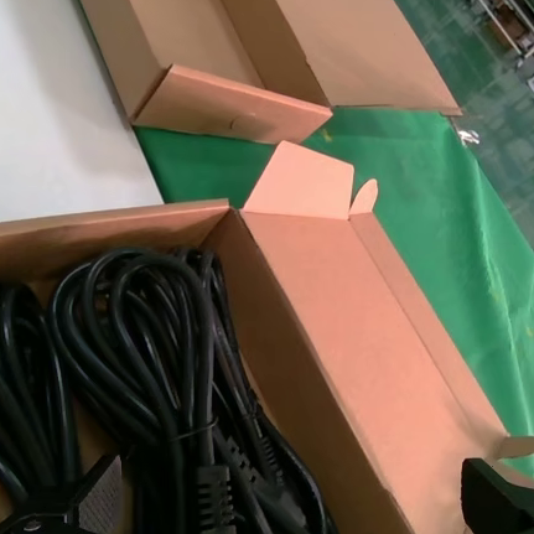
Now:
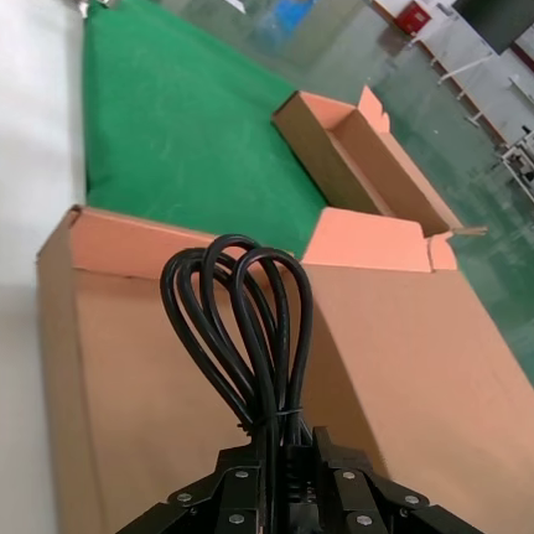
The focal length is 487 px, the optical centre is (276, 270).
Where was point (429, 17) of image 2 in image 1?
out of view
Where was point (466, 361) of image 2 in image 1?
[355, 1]
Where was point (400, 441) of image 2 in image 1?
[302, 30]
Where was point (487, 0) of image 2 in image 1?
out of view
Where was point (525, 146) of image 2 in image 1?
out of view
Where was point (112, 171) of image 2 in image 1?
out of view
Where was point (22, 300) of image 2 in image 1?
out of view
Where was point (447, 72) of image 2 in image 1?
out of view
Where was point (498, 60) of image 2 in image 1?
out of view
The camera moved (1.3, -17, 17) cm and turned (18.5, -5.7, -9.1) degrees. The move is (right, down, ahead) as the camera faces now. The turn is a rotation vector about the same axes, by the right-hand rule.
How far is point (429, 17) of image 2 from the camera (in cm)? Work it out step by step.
In image 1: out of view, so can't triangulate
Estimated depth ≈ 562.8 cm
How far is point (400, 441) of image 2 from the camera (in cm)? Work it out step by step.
In image 1: (302, 30)
Lens distortion: small
Corrected for the turn = (302, 30) rotated by (-18.5, 5.7, 9.1) degrees = (369, 212)
Shift in y = 212 − 441 = -229 px
Pixels from centre = 212 − 270 = -58 px
Depth = (focal length × move down − pixels from centre × move ahead) ÷ shift = (487 × (-17) − (-58) × 17) ÷ (-229) = (-8279 − (-986)) ÷ (-229) = -7293 ÷ (-229) = 31.8 cm
